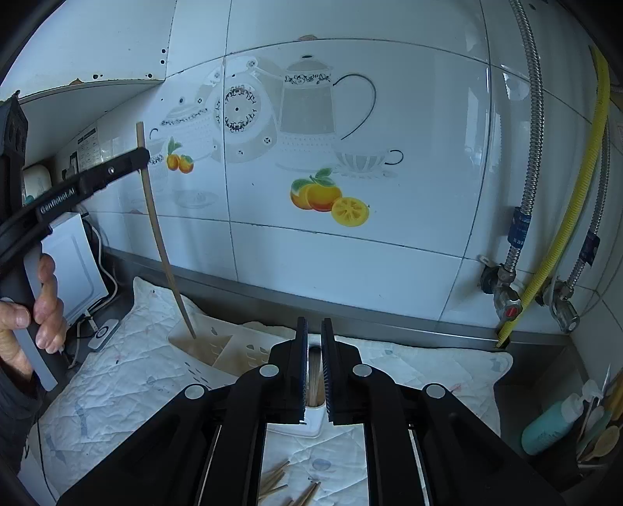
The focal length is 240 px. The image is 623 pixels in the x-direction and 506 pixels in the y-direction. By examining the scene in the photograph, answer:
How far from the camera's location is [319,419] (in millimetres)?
239

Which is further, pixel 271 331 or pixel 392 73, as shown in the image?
pixel 271 331

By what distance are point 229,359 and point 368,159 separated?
27.9cm

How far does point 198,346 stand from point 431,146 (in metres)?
0.365

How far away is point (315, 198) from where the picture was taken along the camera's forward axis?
0.939ft

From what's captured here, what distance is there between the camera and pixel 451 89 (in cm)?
17.2

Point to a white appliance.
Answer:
[74,265]

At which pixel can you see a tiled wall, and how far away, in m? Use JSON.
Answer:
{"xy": [350, 155], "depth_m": 0.248}

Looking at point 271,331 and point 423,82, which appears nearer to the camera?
point 423,82

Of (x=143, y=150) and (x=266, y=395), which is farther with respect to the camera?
(x=143, y=150)

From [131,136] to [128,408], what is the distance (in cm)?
48.6

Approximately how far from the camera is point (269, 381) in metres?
0.072

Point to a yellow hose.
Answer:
(561, 233)

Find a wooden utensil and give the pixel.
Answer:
(313, 377)

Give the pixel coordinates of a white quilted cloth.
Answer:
(116, 393)

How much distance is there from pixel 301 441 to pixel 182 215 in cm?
39.7

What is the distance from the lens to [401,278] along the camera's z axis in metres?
0.304

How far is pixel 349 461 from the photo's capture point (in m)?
0.235

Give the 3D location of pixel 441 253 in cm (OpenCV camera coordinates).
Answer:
(16.5, -1.5, 27.1)

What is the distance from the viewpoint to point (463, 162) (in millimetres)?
209

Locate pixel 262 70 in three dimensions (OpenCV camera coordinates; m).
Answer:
(-0.059, -0.238, 0.217)

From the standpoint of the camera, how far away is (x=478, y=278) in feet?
0.876
